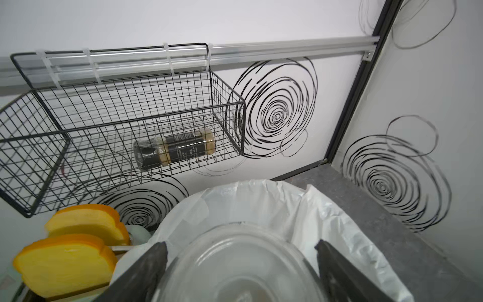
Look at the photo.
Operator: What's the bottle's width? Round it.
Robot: In reality, the bottle is 4 cm wide.
